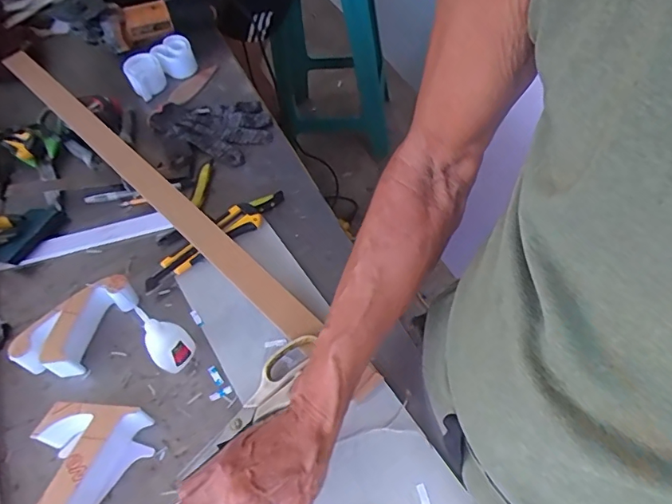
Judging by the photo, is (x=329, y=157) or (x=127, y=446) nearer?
(x=127, y=446)

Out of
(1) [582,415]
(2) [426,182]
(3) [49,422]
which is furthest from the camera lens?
(3) [49,422]

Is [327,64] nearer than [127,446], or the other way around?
[127,446]

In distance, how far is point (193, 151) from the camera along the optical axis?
77.2 cm

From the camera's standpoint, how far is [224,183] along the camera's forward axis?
2.382 ft

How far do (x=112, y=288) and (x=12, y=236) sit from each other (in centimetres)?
19.9

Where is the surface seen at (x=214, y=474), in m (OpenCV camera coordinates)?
(-0.095, 0.175, 0.399)

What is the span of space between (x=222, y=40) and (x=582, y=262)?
93.5 centimetres

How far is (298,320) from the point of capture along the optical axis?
57.8 centimetres

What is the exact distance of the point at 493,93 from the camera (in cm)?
32.7

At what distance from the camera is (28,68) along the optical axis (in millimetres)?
825

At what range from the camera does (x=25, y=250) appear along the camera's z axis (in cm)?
68.1

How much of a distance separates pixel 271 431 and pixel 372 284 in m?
0.146

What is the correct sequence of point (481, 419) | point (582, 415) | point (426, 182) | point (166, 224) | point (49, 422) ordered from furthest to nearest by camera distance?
point (166, 224) → point (49, 422) → point (426, 182) → point (481, 419) → point (582, 415)

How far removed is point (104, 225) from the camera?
27.56 inches

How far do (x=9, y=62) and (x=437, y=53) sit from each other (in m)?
0.804

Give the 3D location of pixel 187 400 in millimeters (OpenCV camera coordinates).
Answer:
(-160, 161, 550)

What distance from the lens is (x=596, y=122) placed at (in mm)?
225

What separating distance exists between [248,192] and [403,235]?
340 mm

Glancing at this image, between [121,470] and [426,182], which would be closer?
[426,182]

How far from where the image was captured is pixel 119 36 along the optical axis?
92.3 cm

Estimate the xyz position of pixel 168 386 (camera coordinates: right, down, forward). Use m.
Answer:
(-0.184, 0.148, 0.562)

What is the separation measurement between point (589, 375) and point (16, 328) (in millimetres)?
641
